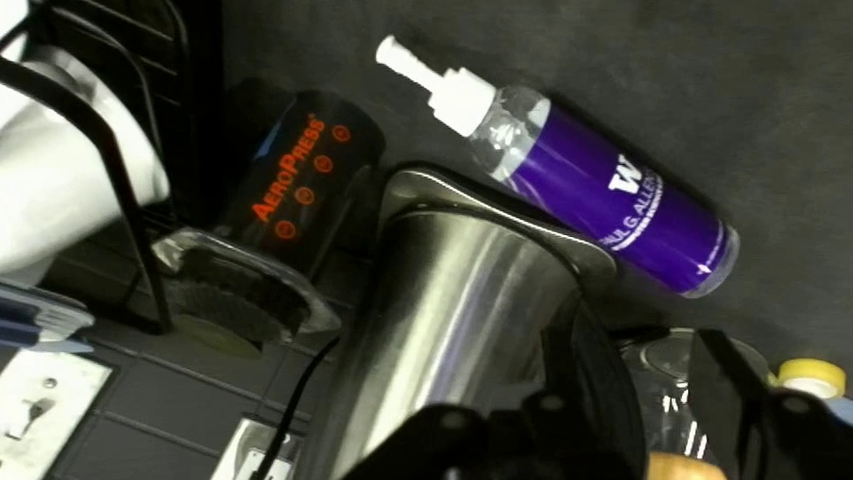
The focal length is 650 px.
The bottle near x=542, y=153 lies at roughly 30.2 cm from the camera.
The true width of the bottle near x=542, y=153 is 4.5 cm.
